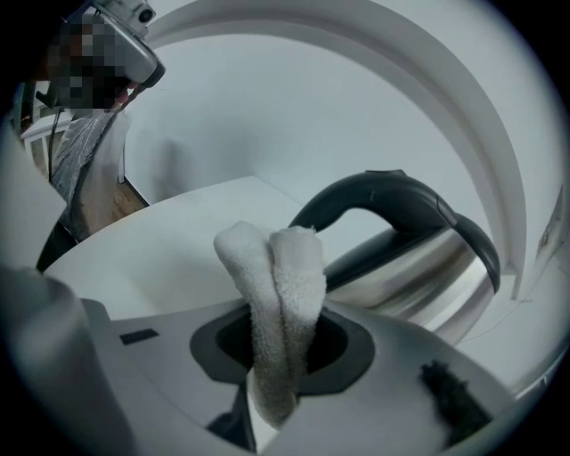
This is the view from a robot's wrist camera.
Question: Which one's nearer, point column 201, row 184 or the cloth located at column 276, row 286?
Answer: cloth located at column 276, row 286

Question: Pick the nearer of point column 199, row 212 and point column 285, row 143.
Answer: point column 199, row 212

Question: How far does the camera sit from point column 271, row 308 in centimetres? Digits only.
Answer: 7.3

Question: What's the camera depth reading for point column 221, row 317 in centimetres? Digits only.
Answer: 6.3

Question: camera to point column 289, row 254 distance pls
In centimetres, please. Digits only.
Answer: 8.2

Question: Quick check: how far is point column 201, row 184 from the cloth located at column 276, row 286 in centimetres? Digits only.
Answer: 76.1

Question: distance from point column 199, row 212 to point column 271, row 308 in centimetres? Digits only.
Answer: 24.5

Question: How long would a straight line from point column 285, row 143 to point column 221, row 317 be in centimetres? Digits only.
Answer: 51.1

